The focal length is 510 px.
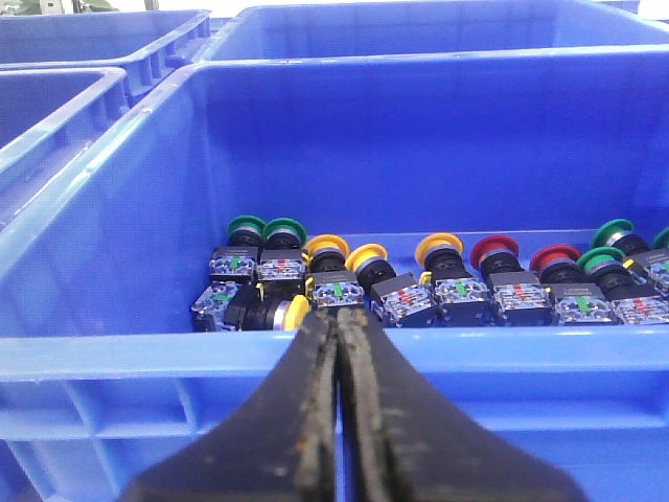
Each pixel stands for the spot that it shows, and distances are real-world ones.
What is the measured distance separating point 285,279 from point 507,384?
24.4 centimetres

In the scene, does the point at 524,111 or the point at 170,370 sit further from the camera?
the point at 524,111

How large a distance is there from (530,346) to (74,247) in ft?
0.585

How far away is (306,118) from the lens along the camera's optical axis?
0.414 metres

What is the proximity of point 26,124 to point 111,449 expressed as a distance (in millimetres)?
349

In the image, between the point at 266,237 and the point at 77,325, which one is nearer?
the point at 77,325

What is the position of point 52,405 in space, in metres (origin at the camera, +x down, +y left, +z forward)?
(0.050, 0.081, 0.149)

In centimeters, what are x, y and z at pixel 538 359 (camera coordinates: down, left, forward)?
(3.3, -5.2, 13.2)

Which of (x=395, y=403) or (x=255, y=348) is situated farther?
(x=255, y=348)

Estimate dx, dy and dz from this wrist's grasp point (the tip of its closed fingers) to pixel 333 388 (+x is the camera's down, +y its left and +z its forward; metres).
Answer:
(-0.003, 0.000, -0.020)

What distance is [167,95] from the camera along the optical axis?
33.7cm

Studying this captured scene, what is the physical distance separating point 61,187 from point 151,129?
0.095 m

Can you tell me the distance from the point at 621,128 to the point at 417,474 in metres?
0.441

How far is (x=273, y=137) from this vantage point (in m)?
0.421

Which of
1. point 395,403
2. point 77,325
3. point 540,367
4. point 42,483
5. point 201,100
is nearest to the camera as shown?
point 395,403

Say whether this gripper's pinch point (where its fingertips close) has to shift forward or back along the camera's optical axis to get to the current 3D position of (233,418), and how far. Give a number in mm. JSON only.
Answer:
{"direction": "back", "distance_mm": 45}

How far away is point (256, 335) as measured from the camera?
14.1cm

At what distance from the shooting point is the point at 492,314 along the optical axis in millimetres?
358

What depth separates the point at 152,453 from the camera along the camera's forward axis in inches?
6.40

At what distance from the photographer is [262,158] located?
1.409 feet

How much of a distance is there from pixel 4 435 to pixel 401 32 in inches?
25.25

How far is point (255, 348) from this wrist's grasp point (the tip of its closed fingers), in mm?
29

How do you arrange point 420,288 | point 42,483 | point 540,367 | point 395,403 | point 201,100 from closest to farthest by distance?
point 395,403 → point 540,367 → point 42,483 → point 420,288 → point 201,100

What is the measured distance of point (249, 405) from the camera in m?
0.075

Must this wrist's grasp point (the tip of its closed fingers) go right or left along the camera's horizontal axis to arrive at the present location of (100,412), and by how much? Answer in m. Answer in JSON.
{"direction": "left", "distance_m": 0.067}

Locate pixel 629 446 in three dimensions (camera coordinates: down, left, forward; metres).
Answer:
(0.068, -0.093, 0.165)

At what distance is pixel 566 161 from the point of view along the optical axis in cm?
43.4
